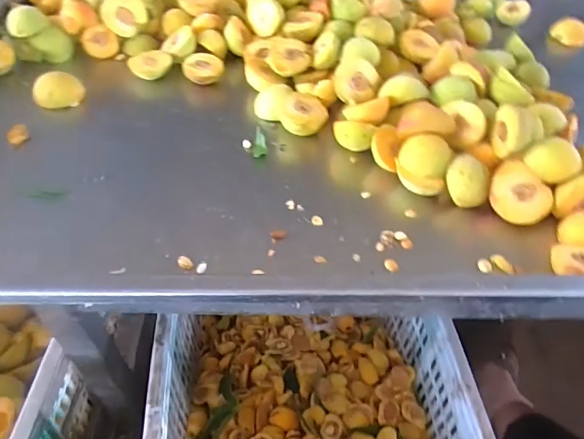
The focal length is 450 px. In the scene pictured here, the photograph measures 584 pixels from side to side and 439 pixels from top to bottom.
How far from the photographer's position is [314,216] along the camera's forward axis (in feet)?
1.69

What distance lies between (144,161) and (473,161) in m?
0.39

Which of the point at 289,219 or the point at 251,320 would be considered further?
the point at 251,320

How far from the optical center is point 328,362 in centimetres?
70.3

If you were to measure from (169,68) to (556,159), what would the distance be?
0.54 metres

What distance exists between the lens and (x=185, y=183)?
0.55m

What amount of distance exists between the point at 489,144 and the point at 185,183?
375 mm

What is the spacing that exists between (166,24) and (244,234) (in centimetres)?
45.3

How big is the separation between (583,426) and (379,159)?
2.076ft

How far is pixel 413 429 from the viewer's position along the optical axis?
607mm

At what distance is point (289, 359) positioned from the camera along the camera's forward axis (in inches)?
28.22

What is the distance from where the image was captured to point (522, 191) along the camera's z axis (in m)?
0.51

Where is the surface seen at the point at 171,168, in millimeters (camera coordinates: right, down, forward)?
(-150, -64, 563)

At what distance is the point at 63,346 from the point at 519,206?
21.28 inches

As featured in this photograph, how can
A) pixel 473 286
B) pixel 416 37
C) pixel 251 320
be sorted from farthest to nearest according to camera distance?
pixel 251 320 → pixel 416 37 → pixel 473 286

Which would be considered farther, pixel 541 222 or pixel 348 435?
pixel 348 435

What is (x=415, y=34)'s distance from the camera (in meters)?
0.70

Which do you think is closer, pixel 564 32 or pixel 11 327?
pixel 11 327

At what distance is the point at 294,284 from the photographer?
420mm

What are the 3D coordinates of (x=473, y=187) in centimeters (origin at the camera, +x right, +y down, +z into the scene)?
(20.4, -3.6, 50.8)

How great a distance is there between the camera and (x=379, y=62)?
2.226 feet

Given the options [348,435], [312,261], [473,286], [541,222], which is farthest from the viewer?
[348,435]

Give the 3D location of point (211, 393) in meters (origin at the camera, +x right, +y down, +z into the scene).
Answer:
(-0.119, 0.259, 0.672)
